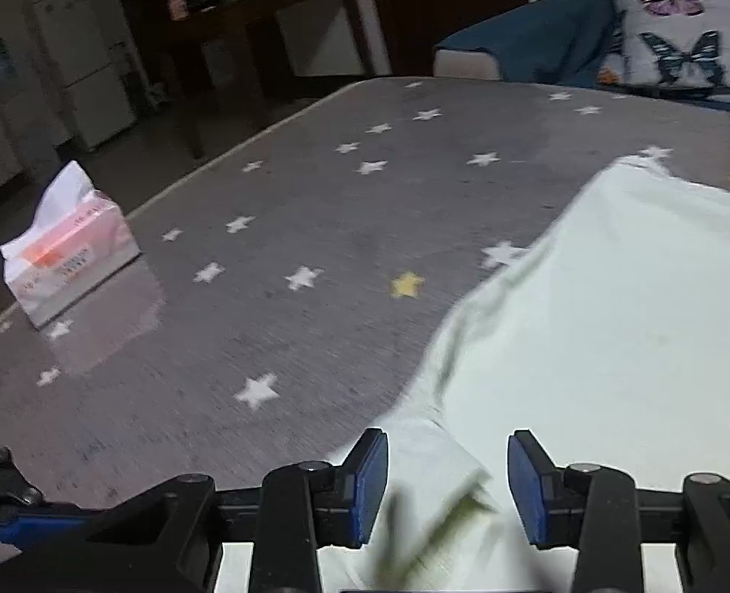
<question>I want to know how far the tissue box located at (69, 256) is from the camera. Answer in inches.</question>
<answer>17.0 in</answer>
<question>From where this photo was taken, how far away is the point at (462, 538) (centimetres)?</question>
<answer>17.4 cm</answer>
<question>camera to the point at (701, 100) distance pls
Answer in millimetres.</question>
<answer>1152 mm</answer>
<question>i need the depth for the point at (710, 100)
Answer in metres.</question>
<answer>1.136 m</answer>
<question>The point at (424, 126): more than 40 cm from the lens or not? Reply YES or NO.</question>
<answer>YES</answer>
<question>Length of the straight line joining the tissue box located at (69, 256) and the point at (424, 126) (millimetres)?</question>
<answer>357 mm</answer>
